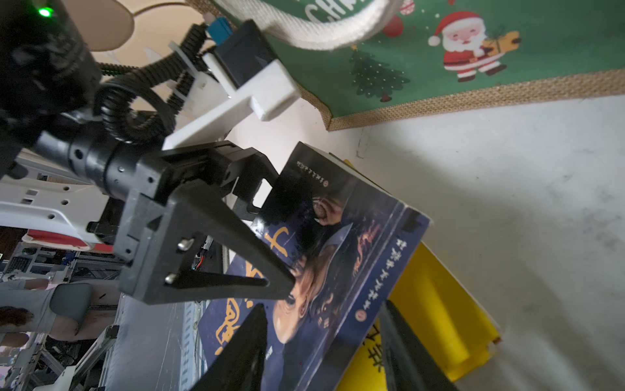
Which of the point at 508,173 or the point at 238,363 is the shorter distance from the camera?
A) the point at 238,363 B) the point at 508,173
A
Which one is closer to the lens, the point at 366,220 or the point at 487,145, in this image?
A) the point at 366,220 B) the point at 487,145
A
Do you think the point at 401,221 or the point at 468,135 is closer to the camera?
A) the point at 401,221 B) the point at 468,135
A
Along the viewing direction, how far away is the point at 208,286?
A) 7.9cm B) 12.2cm C) 29.2cm D) 18.9cm
B
Can you measure the point at 401,221 to the point at 366,220?
A) 9.6cm B) 4.5cm C) 2.1cm D) 1.0cm
C
